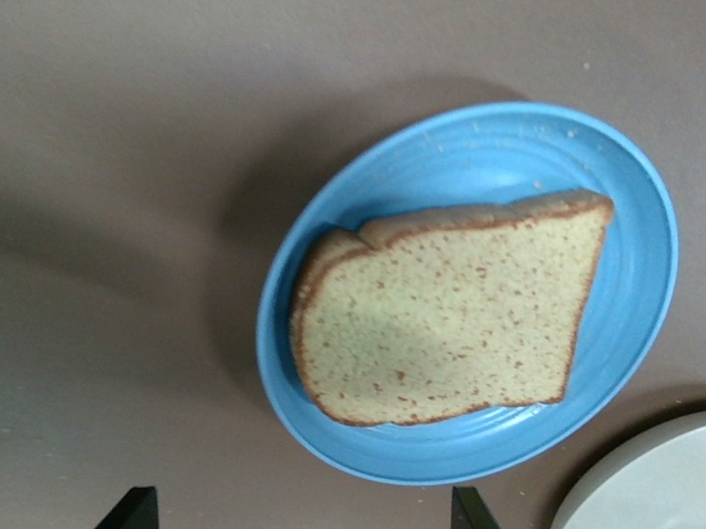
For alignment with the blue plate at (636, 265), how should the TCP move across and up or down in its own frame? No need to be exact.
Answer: 6 inches to the right, 3 inches up
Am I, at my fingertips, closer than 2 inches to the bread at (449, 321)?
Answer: no
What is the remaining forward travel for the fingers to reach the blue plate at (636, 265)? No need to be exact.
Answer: around 3 inches
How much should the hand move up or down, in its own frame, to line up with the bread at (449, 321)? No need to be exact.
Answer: 2 inches up
